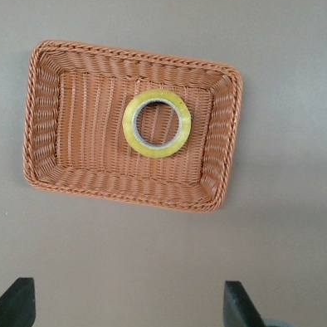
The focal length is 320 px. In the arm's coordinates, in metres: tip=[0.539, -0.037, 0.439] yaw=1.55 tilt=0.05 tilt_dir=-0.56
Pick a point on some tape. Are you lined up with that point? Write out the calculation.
Tape: pixel (158, 151)
Where the gripper would land: (150, 180)
Gap right in the image ~ 0.015 m
Gap up in the image ~ 0.054 m
Image right, in the arm's axes = (cos(yaw), sin(yaw)) = (cos(1.55), sin(1.55)) = (0.021, 1.000)
Image up, in the arm's axes = (-sin(yaw), cos(yaw)) = (-1.000, 0.021)
Move = gap right * image right + gap up * image up = 0.015 * (0.021, 1.000) + 0.054 * (-1.000, 0.021) = (-0.054, 0.016) m
New position = tip + move = (0.539, -0.037) + (-0.054, 0.016) = (0.485, -0.021) m
Length of the move = sqrt((-0.054)**2 + 0.016**2) = 0.056 m
Lined up (within 0.02 m)? 0.056 >= 0.02, so no
